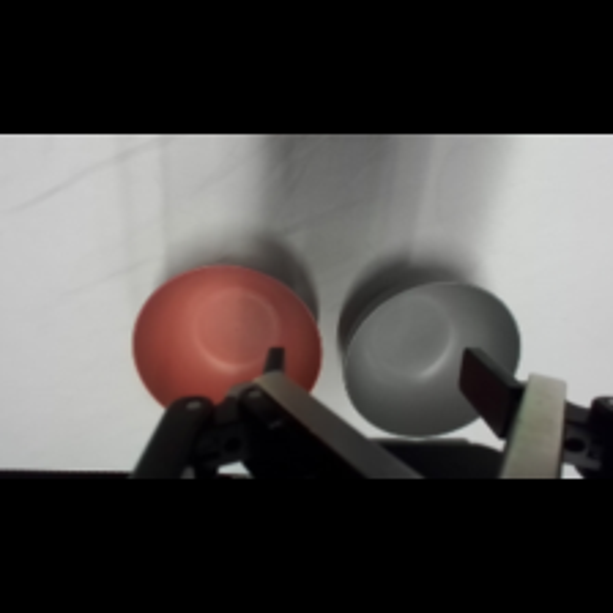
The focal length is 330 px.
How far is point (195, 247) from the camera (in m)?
0.33
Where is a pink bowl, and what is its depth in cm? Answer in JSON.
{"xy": [225, 337], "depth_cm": 36.1}
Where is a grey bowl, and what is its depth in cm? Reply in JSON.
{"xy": [431, 346], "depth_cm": 37.9}
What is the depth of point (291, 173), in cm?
31.1
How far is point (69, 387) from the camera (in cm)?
37.4
